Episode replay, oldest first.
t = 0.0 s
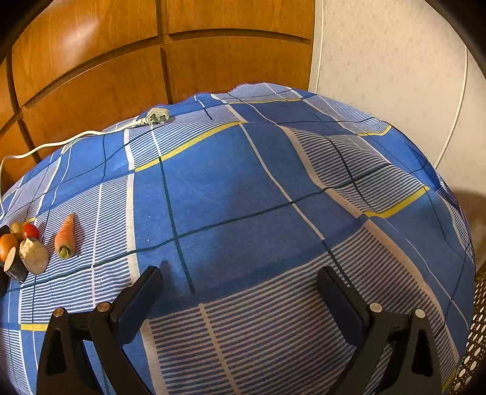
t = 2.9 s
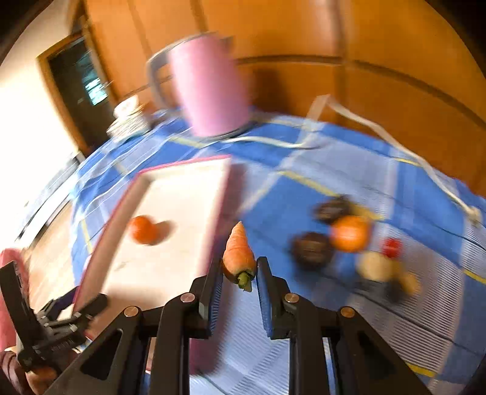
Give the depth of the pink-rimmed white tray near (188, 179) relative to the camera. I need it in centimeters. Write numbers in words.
thirty-one centimetres

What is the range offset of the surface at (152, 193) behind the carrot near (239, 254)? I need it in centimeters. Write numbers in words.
twenty centimetres

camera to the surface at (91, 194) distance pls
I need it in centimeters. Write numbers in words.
thirty-eight centimetres

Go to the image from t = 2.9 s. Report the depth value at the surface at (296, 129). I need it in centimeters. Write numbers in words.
thirty-five centimetres

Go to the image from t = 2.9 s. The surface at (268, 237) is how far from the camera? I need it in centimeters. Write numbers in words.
twenty-one centimetres

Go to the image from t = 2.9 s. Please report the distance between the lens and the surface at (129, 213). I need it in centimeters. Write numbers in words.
twenty-eight centimetres

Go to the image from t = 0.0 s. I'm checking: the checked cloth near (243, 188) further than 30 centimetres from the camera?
no

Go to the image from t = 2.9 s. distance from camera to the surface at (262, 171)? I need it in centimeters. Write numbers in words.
twenty-eight centimetres

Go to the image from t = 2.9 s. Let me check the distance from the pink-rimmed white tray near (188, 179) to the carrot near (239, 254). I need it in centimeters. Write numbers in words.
twenty-three centimetres

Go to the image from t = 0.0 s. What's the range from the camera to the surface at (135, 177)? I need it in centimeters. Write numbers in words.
eighteen centimetres

